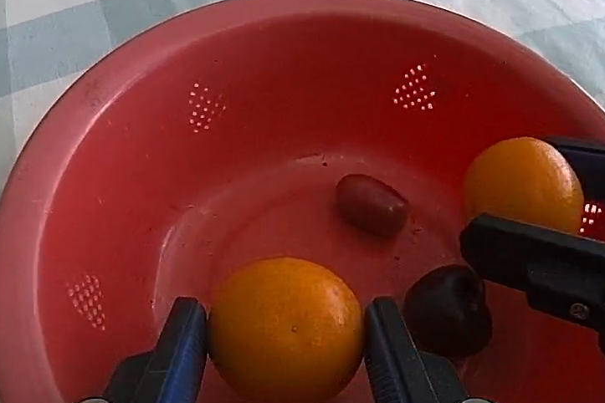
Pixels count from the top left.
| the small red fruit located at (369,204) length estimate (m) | 0.027 |
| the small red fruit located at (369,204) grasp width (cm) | 1.8 |
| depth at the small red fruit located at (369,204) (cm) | 17.7 |
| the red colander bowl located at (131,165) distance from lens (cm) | 15.6 |
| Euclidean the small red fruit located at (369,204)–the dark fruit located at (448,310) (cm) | 4.8 |
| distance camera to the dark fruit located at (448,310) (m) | 0.147 |
